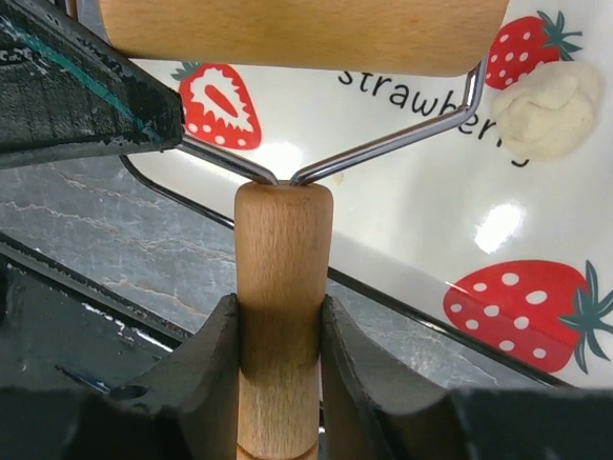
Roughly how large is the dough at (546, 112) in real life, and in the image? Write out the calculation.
Real size ~ 4.2 cm
Edge pixels: (546, 63), (546, 160)
Apparent size = 160 - 63 = 97 px
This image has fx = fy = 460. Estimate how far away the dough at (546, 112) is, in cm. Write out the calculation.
Distance from the camera = focal length * real size / apparent size = 460 * 4.2 / 97 = 19.9 cm
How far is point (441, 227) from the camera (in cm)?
24.7
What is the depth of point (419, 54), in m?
0.097
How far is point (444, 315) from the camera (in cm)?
25.7
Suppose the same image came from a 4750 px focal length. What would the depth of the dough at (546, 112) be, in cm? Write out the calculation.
Distance from the camera = focal length * real size / apparent size = 4750 * 4.2 / 97 = 205.7 cm
